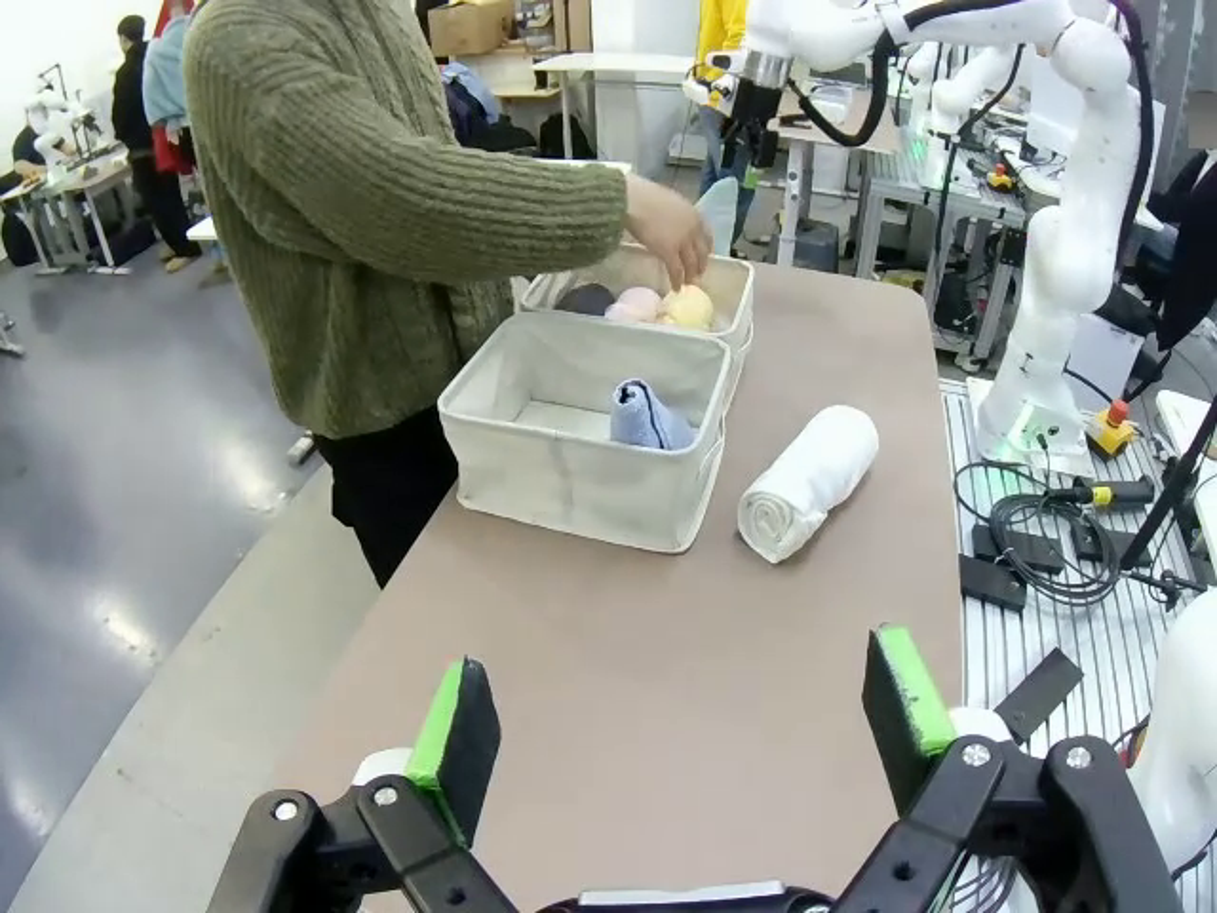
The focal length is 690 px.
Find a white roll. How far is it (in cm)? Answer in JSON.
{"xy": [822, 466], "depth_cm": 71.0}
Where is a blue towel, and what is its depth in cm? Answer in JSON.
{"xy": [639, 423], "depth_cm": 64.5}
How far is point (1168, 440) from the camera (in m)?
1.062
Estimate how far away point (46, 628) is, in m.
1.653
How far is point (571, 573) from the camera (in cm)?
70.8
